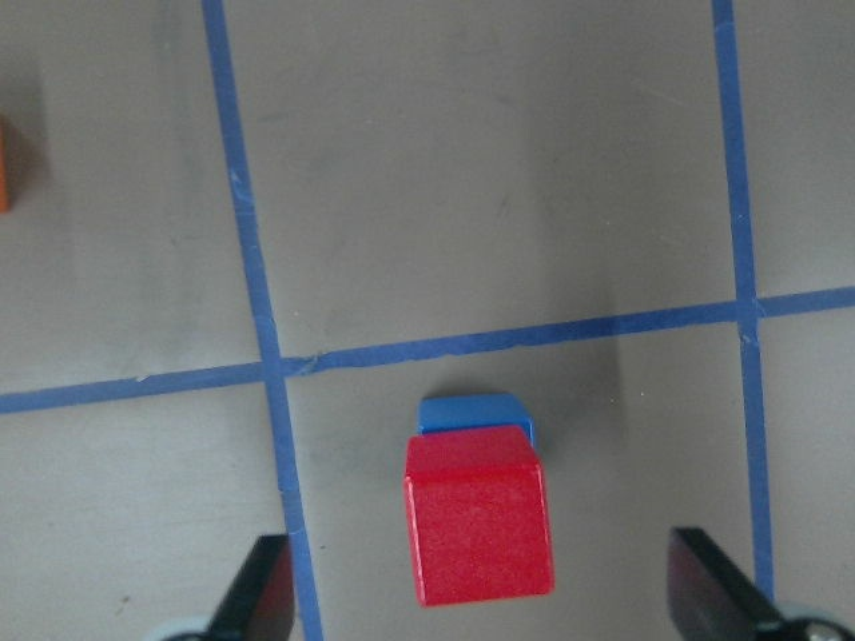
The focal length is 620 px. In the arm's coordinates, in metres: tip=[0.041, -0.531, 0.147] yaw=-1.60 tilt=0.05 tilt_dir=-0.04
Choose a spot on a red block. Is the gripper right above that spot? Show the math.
Red block: at (473, 481)
Going straight down, the gripper lands at: (466, 484)
Error right in the image ≈ 0.002 m
Error up in the image ≈ 0.001 m
Image right, in the arm's axes = (cos(yaw), sin(yaw)) = (cos(-1.60), sin(-1.60)) = (-0.029, -1.000)
Image up, in the arm's axes = (-sin(yaw), cos(yaw)) = (1.000, -0.029)
Move = error right × image right + error up × image up = 0.002 × (-0.029, -1.000) + 0.001 × (1.000, -0.029) = (0.001, -0.002) m
Target = tip + move = (0.041, -0.531) + (0.001, -0.002) = (0.042, -0.533) m
Length of the move = √(0.001² + (-0.002)²) = 0.002 m
Lined up (within 0.02 m)? 0.002 < 0.02, so yes
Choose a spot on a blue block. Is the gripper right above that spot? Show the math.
Blue block: at (446, 413)
Going straight down, the gripper lands at: (466, 484)
Error right in the image ≈ -0.005 m
Error up in the image ≈ 0.012 m
Image right, in the arm's axes = (cos(yaw), sin(yaw)) = (cos(-1.60), sin(-1.60)) = (-0.029, -1.000)
Image up, in the arm's axes = (-sin(yaw), cos(yaw)) = (1.000, -0.029)
Move = error right × image right + error up × image up = -0.005 × (-0.029, -1.000) + 0.012 × (1.000, -0.029) = (0.012, 0.005) m
Target = tip + move = (0.041, -0.531) + (0.012, 0.005) = (0.053, -0.526) m
Length of the move = √(0.012² + 0.005²) = 0.013 m
Lined up (within 0.02 m)? 0.013 < 0.02, so yes
